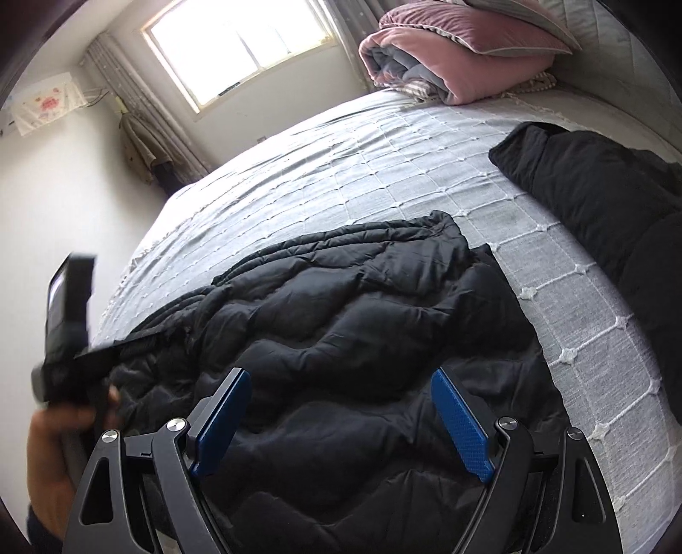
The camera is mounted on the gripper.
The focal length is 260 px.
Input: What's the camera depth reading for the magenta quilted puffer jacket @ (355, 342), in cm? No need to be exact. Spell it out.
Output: not in frame
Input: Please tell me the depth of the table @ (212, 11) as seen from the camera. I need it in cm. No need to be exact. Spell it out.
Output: not visible
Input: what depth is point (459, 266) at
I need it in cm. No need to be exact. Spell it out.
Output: sixteen centimetres
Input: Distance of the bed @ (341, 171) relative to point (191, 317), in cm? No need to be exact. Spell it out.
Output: forty centimetres
